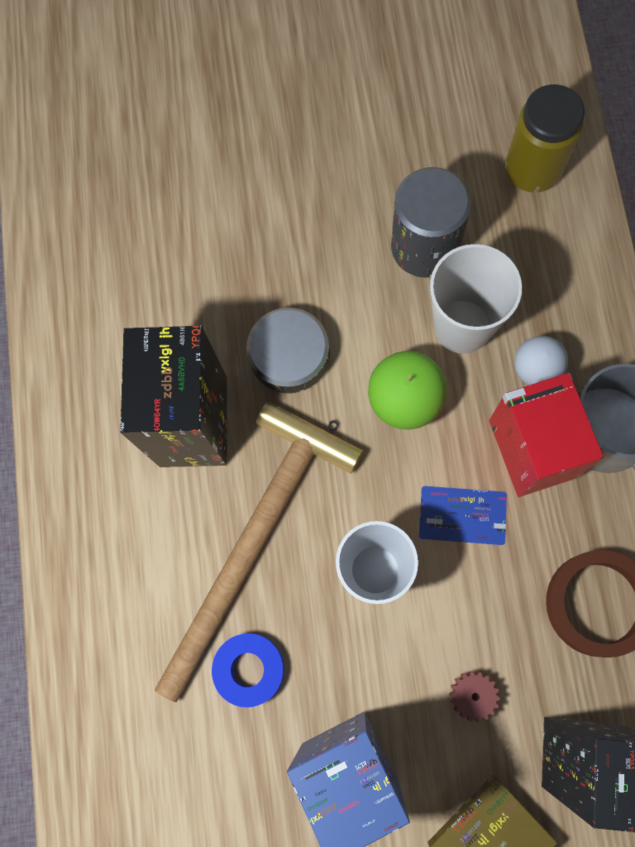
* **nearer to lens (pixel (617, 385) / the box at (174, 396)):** The box at (174, 396)
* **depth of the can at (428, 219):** 88.0cm
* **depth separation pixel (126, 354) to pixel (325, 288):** 18.1cm
